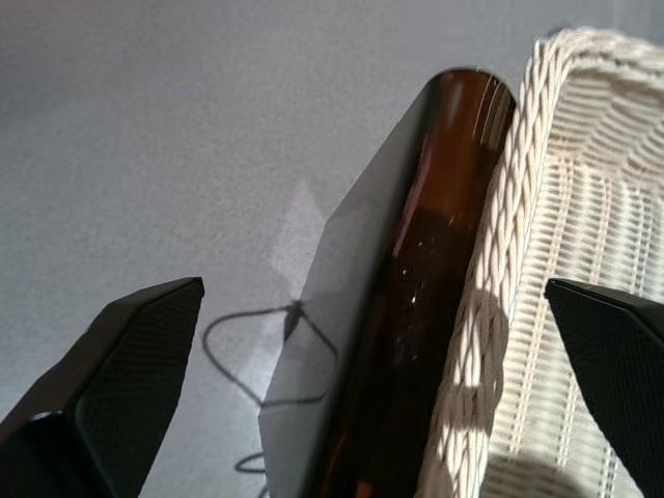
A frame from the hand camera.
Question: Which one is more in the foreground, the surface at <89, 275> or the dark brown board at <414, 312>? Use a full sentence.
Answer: In this photo, of the surface at <89, 275> and the dark brown board at <414, 312>, the one closer to the camera is the dark brown board at <414, 312>.

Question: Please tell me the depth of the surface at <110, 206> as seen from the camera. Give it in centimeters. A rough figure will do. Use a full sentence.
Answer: The z-distance from the camera to the surface at <110, 206> is 58 cm.

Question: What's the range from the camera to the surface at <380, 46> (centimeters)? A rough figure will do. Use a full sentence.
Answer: The surface at <380, 46> appears at a camera distance of 66 cm.

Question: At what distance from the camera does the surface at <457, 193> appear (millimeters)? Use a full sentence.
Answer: Seen from the camera, the surface at <457, 193> lies at a depth of 203 mm.

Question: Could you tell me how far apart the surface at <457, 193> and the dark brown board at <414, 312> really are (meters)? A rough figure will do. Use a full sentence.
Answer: The straight-line distance between the surface at <457, 193> and the dark brown board at <414, 312> is 0.06 m.

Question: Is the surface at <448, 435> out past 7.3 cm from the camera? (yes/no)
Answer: Yes

